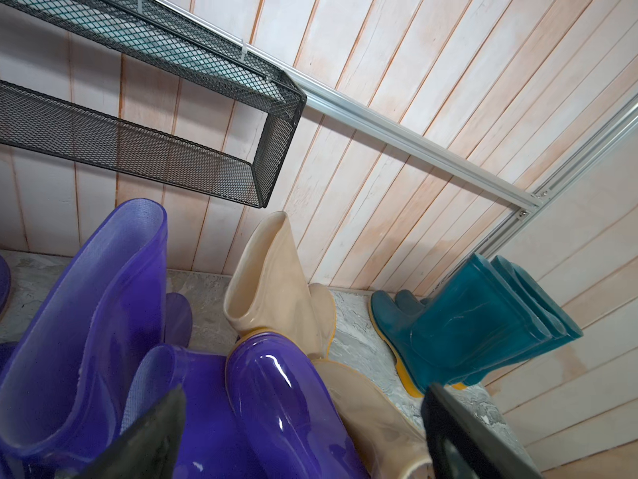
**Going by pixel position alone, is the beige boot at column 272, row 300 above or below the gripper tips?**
above

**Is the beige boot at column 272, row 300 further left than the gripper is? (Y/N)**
Y

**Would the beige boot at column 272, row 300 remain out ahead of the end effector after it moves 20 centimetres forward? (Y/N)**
N

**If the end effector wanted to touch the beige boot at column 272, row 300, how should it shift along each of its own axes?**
3.2 centimetres to the left, then 8.1 centimetres down, then 15.5 centimetres forward

